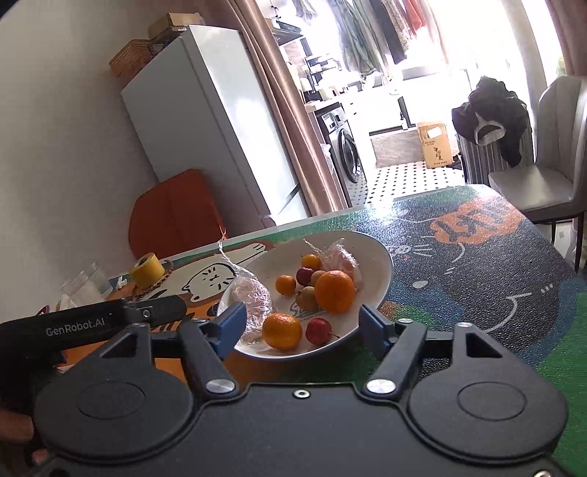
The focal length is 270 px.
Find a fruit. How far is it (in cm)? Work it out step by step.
Position in the image: (282, 330)
Opposite edges: (262, 325), (301, 338)
Apparent size = √((301 - 262)² + (338 - 325)²) = 41 px
Physical size ≈ 3.9 cm
Depth = focal length × physical size / apparent size = 270 × 3.9 / 41 = 25.7 cm
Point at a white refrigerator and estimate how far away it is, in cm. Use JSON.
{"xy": [198, 108], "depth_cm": 90.9}
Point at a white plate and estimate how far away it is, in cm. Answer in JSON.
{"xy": [282, 260], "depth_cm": 37.5}
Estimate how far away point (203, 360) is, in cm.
6.7
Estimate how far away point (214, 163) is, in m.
1.022
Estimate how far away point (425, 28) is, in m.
1.470
